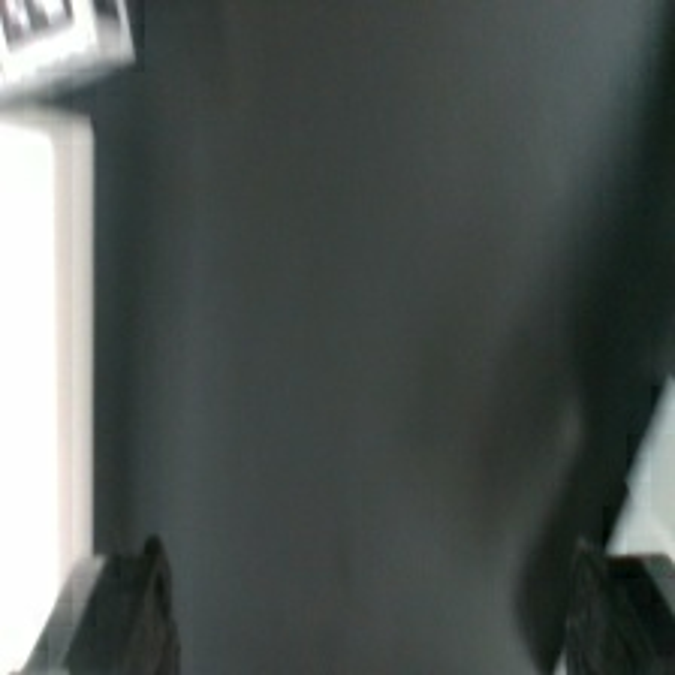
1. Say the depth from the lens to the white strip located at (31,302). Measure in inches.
Approximately 5.6 inches.
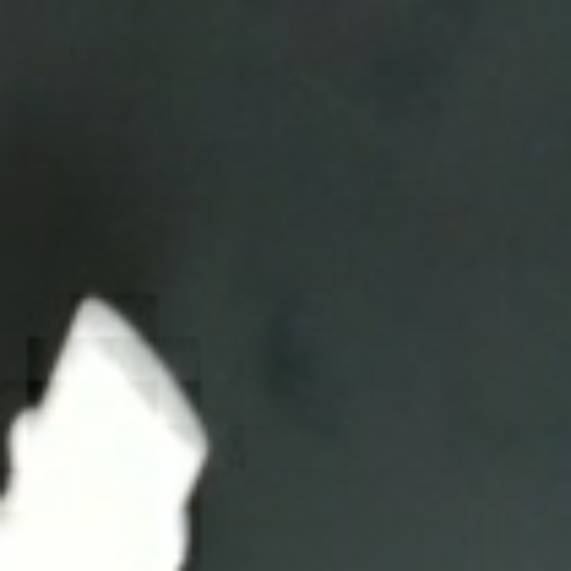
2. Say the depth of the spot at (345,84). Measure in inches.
Approximately 5.1 inches.
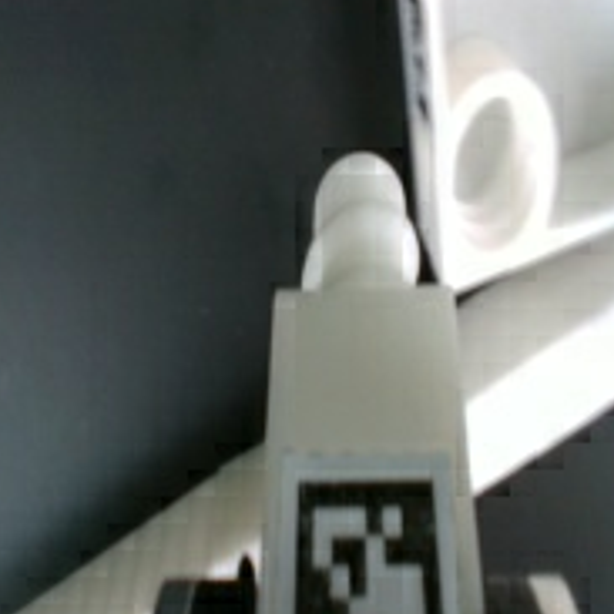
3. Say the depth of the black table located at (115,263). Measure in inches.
Approximately 6.9 inches.
